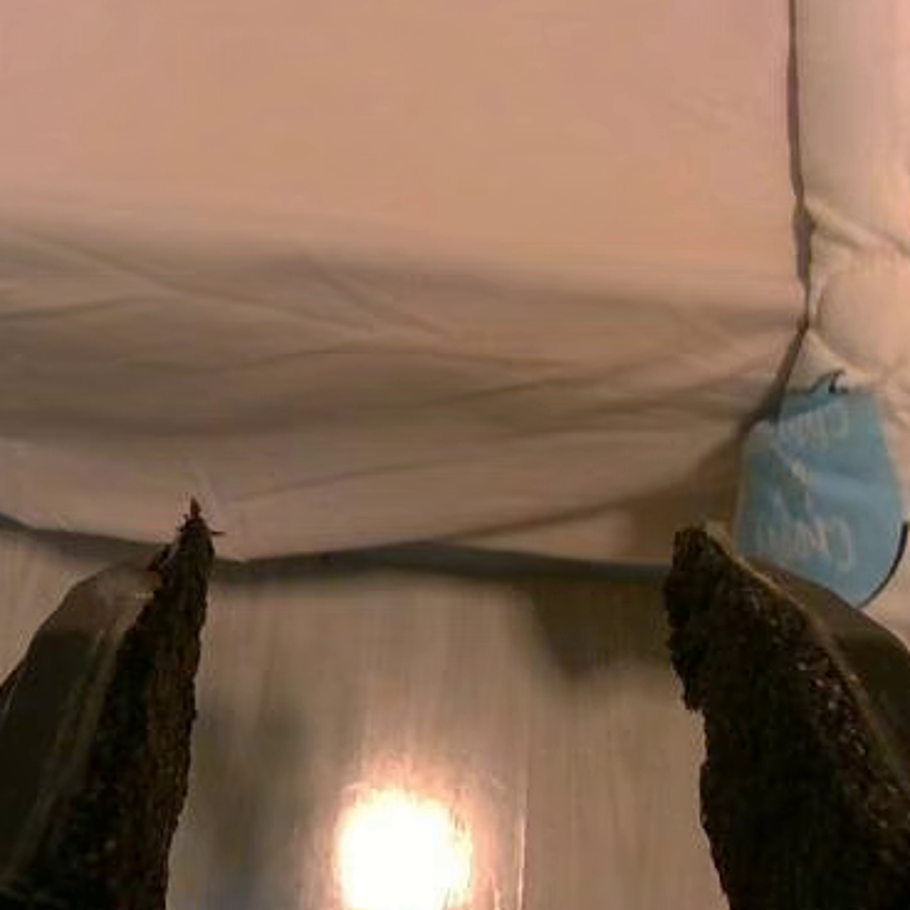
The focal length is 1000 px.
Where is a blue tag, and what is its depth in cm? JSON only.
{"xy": [819, 498], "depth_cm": 32.4}
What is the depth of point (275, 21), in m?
0.369
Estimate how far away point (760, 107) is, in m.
0.346
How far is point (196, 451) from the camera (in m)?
0.451
